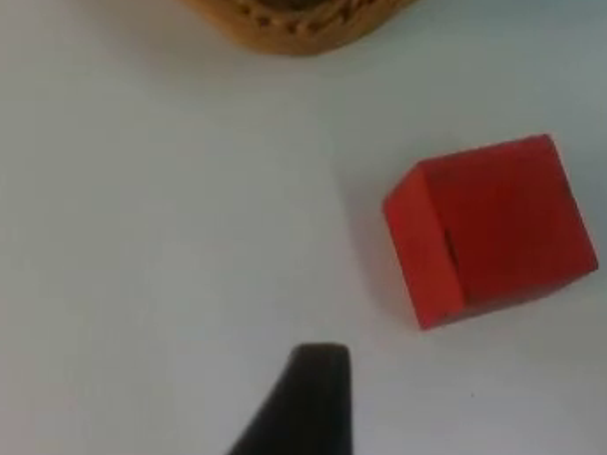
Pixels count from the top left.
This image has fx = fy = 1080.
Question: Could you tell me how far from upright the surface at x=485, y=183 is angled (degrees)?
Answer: 88

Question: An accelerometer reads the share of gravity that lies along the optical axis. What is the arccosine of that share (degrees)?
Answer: 19

